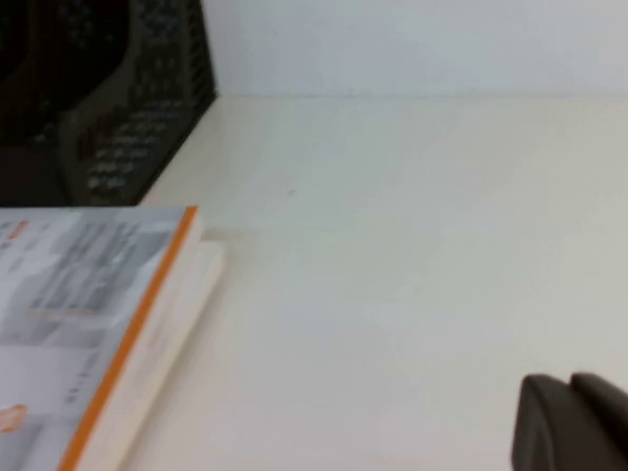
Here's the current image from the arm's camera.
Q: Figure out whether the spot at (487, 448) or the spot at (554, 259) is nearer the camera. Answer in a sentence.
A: Of the spot at (554, 259) and the spot at (487, 448), the camera is closer to the spot at (487, 448).
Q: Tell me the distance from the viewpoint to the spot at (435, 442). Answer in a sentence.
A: Along the camera's viewing axis, the spot at (435, 442) is 31.2 cm out.
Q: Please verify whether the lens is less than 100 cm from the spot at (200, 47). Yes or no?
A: yes
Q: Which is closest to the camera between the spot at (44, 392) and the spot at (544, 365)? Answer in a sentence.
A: Of the spot at (44, 392) and the spot at (544, 365), the one in front from the camera's view is the spot at (44, 392).
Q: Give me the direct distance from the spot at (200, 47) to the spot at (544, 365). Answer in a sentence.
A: The direct distance between the spot at (200, 47) and the spot at (544, 365) works out to 40.6 cm.
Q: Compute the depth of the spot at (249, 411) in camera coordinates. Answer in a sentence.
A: Judging by eye, the spot at (249, 411) is 33.3 cm from the camera.
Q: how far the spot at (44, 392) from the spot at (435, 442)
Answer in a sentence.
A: The Euclidean distance from the spot at (44, 392) to the spot at (435, 442) measures 18.7 cm.
